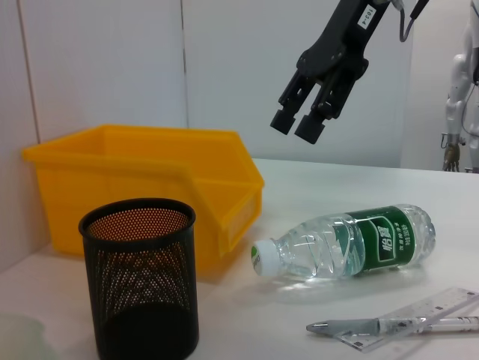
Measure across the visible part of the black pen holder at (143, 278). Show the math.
Physical size ≈ 7.7 cm
Edges: (87, 281), (195, 278)
Size in pixels = √((195 - 87)² + (281 - 278)²) = 108 px
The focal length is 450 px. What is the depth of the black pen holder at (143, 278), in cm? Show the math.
Distance from the camera = focal length · physical size / size in pixels = 450 · 7.7 / 108 = 32.1 cm
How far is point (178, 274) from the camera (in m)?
0.326
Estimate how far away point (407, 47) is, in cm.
75.9
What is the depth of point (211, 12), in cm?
81.7
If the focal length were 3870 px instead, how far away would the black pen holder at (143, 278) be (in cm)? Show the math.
Distance from the camera = focal length · physical size / size in pixels = 3870 · 7.7 / 108 = 275.9 cm
